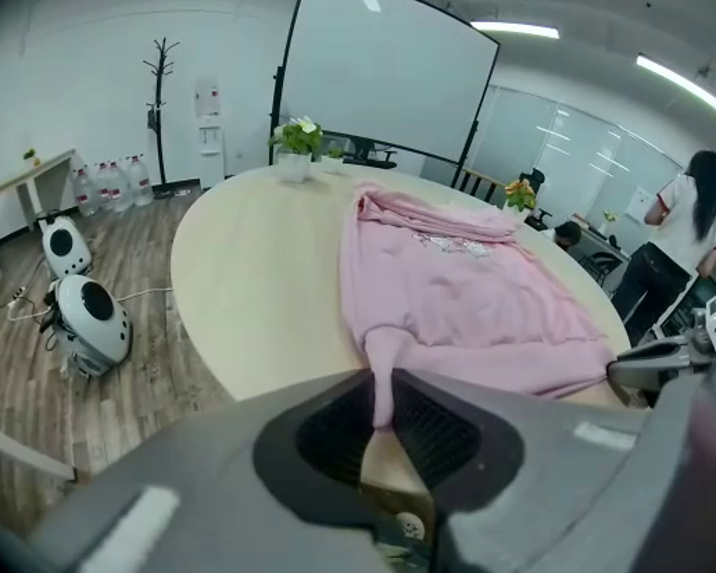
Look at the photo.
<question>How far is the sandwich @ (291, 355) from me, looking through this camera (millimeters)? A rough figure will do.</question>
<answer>I can't answer that: there isn't a sandwich in the photo.</answer>
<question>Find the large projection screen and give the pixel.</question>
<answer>(383, 75)</answer>
